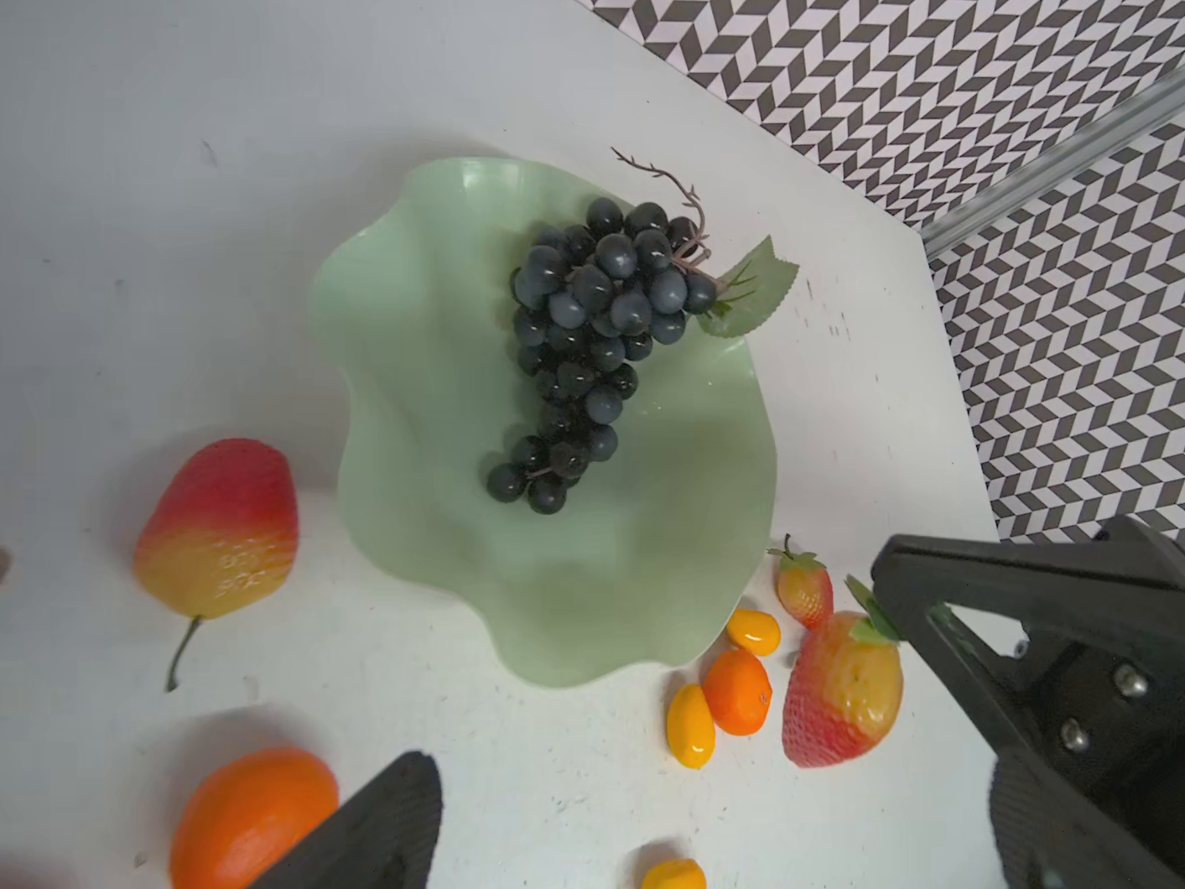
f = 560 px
A straight line from the fruit bowl at pixel (610, 585) to the strawberry at pixel (844, 694) would be thirteen centimetres long.
The strawberry at pixel (844, 694) appears at a camera distance of eighteen centimetres.
The fruit bowl appears at a camera distance of twenty-eight centimetres.
